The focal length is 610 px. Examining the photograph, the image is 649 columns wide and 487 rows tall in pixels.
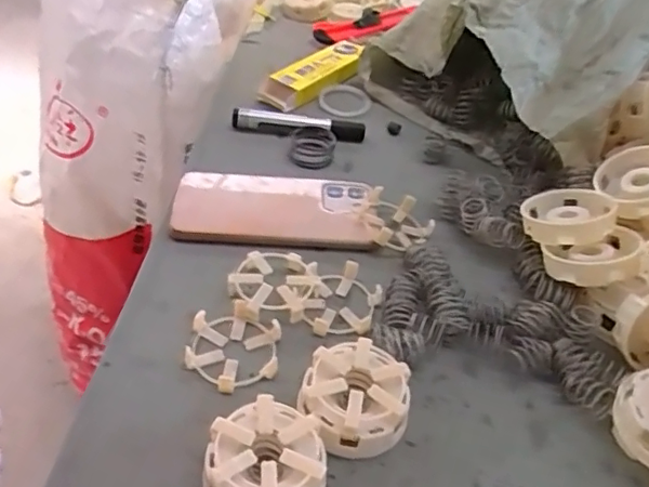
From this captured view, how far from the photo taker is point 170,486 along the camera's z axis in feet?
1.11

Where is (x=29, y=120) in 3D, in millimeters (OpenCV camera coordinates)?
(-941, -392, 1954)

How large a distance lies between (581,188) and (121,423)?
384 millimetres

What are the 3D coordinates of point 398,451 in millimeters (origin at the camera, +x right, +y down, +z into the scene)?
(44, 125, 367)

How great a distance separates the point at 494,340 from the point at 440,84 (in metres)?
0.34

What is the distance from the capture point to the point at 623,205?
471 mm

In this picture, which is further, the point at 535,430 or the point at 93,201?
the point at 93,201

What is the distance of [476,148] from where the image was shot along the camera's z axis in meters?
0.61

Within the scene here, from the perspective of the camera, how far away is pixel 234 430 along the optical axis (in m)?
0.33

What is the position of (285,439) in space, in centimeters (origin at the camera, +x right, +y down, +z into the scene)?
(-2.2, 10.8, 33.5)

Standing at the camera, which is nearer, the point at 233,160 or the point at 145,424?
the point at 145,424

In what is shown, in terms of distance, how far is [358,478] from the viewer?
35.5 centimetres

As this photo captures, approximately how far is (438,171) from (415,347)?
221 millimetres

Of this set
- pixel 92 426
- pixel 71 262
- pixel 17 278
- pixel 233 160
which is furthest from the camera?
pixel 17 278

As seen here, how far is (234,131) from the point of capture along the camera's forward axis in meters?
0.60

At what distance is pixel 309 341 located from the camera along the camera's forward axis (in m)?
0.42

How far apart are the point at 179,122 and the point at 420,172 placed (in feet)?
0.93

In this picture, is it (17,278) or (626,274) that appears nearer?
(626,274)

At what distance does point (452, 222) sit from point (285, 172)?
6.23 inches

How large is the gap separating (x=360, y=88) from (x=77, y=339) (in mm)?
600

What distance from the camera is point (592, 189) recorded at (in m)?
0.48

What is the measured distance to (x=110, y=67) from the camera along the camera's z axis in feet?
2.16

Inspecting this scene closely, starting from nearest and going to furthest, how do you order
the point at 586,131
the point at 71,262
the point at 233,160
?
the point at 586,131 < the point at 233,160 < the point at 71,262
